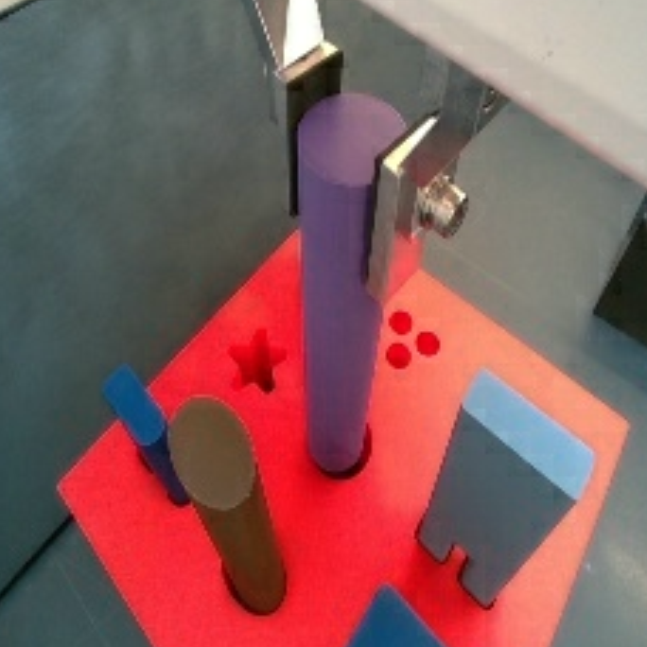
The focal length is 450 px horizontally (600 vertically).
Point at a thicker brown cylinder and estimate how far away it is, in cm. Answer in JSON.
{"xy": [211, 449], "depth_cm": 14.2}
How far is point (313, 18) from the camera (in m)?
0.127
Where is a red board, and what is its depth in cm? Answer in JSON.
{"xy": [339, 537], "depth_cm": 22.7}
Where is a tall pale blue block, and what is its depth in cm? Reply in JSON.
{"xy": [509, 475], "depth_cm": 14.6}
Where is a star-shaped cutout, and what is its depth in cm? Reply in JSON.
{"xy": [256, 361], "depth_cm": 29.6}
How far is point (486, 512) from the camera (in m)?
0.166
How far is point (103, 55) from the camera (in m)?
0.298
